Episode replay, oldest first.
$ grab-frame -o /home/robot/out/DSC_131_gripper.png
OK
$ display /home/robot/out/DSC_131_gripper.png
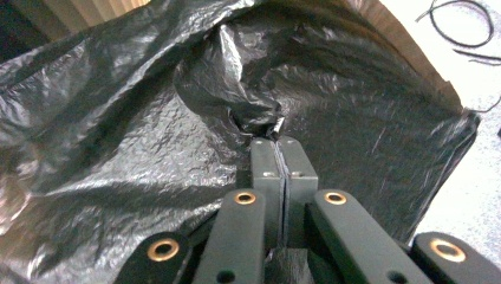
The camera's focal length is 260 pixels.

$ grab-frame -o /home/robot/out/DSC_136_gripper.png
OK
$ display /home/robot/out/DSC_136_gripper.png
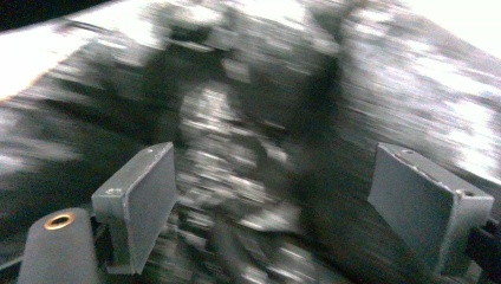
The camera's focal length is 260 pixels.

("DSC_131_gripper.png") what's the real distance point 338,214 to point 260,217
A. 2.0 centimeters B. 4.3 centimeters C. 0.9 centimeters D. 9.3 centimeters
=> A.
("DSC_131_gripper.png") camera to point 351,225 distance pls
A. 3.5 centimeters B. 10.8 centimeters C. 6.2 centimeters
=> C.
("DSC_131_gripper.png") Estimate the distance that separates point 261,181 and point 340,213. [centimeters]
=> 2.5 centimeters
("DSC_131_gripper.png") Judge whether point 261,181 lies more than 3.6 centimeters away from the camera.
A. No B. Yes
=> B.
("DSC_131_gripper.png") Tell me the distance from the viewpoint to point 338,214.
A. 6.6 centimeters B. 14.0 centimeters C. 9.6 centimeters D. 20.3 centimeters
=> A.
